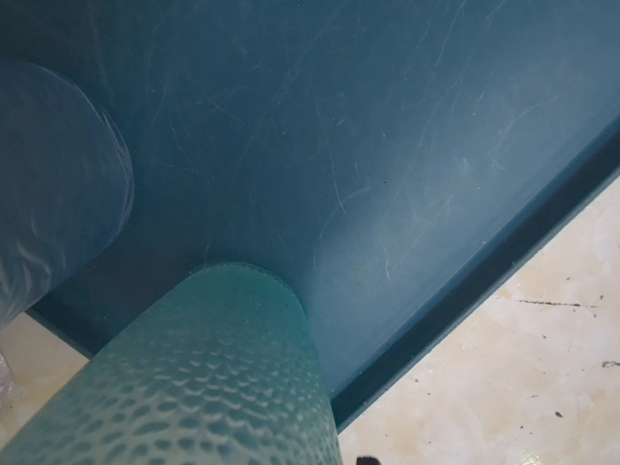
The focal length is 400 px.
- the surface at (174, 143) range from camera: 14.7 centimetres.
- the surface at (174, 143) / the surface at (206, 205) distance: 2.3 centimetres.
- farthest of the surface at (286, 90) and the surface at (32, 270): The surface at (286, 90).
